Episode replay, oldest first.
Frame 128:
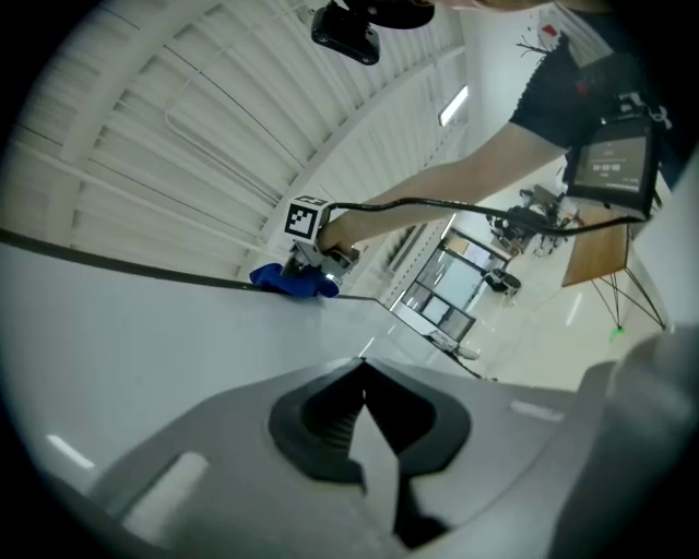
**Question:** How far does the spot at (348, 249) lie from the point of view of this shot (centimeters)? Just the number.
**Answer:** 30.7

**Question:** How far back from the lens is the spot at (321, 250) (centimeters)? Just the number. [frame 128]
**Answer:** 29.9

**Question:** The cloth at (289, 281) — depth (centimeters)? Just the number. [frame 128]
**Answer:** 30.9

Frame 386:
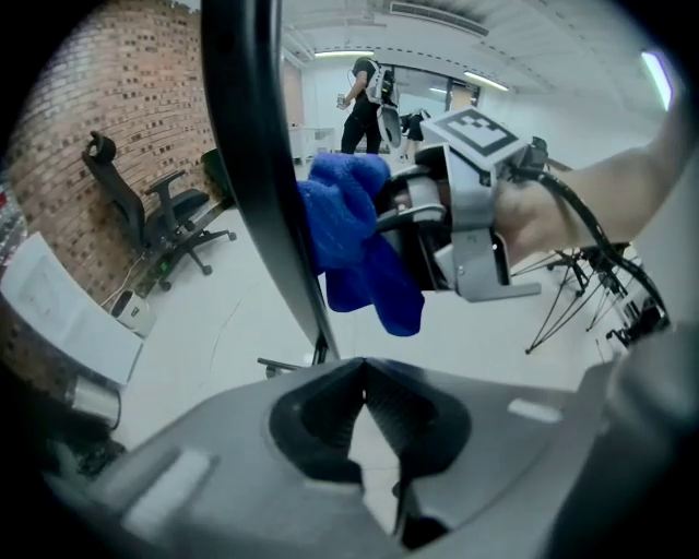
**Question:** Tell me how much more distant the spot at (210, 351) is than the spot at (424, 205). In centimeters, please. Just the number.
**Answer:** 45.2

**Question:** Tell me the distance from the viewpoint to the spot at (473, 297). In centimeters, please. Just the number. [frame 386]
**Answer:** 11.2

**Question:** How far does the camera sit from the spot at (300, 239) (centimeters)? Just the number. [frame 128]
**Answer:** 27.0

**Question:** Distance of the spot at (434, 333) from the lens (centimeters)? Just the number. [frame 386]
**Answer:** 67.1

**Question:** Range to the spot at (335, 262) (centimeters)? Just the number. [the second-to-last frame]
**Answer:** 30.6

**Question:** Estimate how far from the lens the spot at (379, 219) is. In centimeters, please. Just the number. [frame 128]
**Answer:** 26.4

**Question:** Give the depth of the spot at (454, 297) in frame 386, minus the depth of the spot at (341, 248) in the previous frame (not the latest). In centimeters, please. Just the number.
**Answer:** 49.7

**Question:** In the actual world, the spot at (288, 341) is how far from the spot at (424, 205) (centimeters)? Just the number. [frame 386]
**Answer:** 69.8

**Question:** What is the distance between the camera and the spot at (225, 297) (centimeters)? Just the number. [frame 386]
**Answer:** 76.2

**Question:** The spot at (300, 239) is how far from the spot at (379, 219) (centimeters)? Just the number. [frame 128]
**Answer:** 13.7

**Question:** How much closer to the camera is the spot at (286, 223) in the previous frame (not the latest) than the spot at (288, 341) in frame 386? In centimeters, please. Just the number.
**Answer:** 38.0

